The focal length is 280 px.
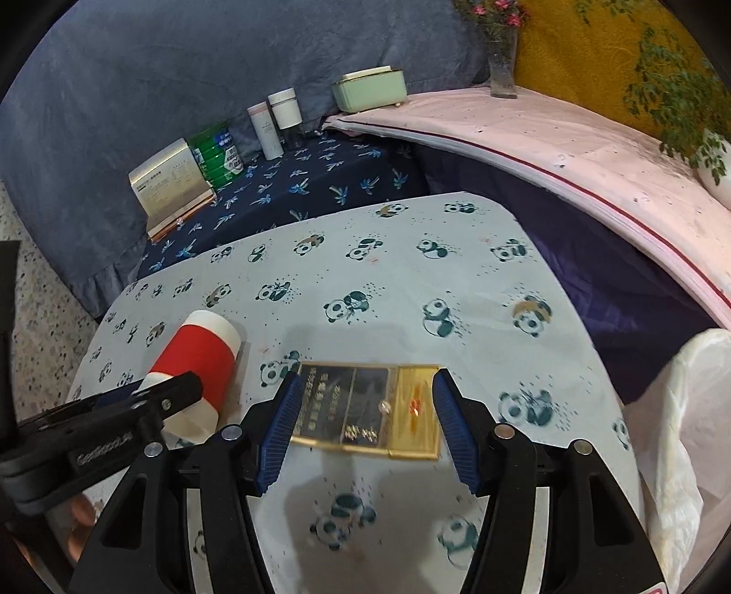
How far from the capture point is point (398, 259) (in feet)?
0.82

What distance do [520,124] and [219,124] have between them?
0.76 m

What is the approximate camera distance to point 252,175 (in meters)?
0.68

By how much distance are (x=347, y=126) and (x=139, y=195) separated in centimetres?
63.8

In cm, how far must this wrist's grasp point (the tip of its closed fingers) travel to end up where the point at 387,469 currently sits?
5.4

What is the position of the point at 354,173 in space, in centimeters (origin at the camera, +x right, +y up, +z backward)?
(-3.0, 29.4, -57.8)

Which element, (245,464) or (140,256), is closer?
(245,464)

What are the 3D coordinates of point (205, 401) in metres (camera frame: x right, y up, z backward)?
(-0.102, -0.059, -0.151)

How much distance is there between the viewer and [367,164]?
579 mm

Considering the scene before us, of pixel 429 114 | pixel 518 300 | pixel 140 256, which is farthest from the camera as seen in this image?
pixel 140 256

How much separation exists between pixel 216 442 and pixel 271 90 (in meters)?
0.93

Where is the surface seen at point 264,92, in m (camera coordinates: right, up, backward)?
(-0.309, 0.643, -0.627)

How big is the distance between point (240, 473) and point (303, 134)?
94.9cm

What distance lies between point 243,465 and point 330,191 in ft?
1.93

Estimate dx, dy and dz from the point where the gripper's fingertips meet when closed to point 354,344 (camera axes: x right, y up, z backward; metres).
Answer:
(-0.010, 0.010, -0.070)

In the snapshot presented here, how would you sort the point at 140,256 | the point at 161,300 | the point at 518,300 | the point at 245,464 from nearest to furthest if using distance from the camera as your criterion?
the point at 245,464
the point at 518,300
the point at 161,300
the point at 140,256

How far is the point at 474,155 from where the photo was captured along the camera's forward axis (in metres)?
0.35

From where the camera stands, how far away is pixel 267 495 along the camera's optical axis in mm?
137

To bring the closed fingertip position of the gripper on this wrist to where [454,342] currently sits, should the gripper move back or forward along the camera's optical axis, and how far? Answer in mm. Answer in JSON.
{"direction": "forward", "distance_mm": 54}

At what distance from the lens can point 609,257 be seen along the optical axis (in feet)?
1.08

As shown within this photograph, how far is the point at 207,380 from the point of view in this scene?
0.16 m

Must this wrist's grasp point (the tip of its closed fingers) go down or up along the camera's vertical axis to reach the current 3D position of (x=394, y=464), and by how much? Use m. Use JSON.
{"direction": "down", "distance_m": 0.050}

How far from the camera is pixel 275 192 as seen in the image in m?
0.54

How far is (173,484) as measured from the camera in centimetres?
5.4

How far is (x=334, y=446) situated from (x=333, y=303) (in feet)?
0.39

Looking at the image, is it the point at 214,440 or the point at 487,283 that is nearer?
the point at 214,440

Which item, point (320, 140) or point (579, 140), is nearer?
point (579, 140)
